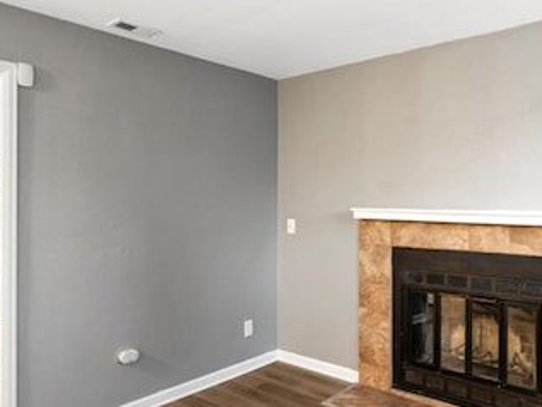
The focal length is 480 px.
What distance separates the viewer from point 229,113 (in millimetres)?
3874

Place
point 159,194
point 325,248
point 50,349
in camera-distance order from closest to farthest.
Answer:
point 50,349 < point 159,194 < point 325,248

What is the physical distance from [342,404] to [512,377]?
111 centimetres

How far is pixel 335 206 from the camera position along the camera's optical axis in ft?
12.8

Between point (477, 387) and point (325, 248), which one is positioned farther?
point (325, 248)

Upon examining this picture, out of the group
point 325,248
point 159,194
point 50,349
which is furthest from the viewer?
point 325,248

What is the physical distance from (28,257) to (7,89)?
36.2 inches

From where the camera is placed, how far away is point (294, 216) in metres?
4.17

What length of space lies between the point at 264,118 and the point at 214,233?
1.14 meters

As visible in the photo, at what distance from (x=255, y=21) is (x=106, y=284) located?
188 centimetres

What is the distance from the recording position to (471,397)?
10.3 ft

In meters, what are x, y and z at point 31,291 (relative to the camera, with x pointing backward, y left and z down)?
(-2.67, 1.36, 0.50)

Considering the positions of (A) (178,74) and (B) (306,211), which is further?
(B) (306,211)

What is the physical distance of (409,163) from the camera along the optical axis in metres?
3.50

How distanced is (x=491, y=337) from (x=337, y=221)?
1392mm

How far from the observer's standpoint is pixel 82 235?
2.91 meters

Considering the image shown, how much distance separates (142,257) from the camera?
3.23 metres

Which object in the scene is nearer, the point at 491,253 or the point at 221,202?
the point at 491,253

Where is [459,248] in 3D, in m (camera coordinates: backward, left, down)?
(-3.20, -1.25, 0.31)

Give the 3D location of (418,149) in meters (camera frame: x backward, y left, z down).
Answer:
(-3.45, -1.05, -0.38)

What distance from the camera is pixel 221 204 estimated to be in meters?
3.80

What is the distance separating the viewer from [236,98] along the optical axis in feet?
12.9

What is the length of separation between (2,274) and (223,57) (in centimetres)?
213
